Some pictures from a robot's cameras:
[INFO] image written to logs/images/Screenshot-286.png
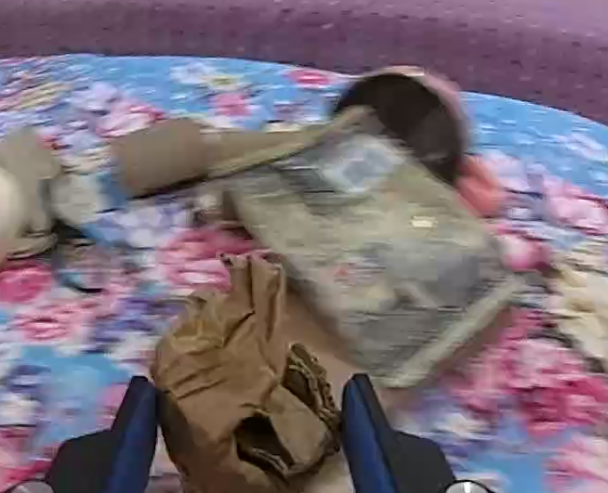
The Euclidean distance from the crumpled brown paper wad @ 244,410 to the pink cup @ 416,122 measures two hundred fourteen millimetres.
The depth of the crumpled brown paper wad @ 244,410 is one hundred five millimetres.
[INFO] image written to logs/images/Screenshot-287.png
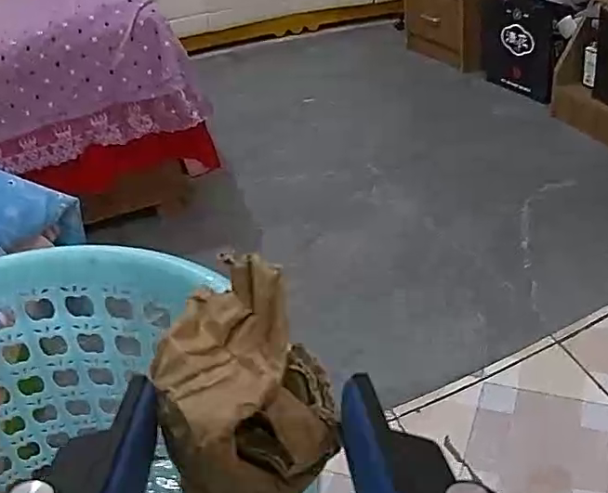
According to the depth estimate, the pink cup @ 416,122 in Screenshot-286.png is two hundred eighty-four millimetres from the camera.
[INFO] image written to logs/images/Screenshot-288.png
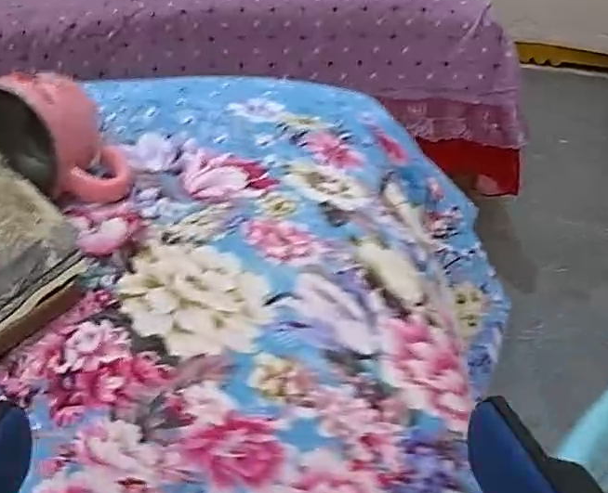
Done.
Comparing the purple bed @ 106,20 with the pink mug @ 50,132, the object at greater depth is the purple bed.
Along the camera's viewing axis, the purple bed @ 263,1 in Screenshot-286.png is nine hundred fifty millimetres out.
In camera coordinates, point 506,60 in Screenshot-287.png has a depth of one thousand seven hundred twenty-four millimetres.
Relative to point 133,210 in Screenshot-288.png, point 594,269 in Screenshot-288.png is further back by eight hundred eight millimetres.
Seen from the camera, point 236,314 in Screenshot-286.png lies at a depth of one hundred twenty-three millimetres.
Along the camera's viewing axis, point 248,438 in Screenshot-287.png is one hundred twelve millimetres out.
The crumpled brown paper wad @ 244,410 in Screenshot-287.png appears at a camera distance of one hundred seven millimetres.
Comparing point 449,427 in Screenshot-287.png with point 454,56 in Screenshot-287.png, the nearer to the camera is point 449,427 in Screenshot-287.png.
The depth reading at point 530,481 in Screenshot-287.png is six hundred fifty-nine millimetres.
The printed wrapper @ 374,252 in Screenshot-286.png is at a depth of two hundred forty-five millimetres.
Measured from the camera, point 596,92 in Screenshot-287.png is one thousand four hundred three millimetres away.
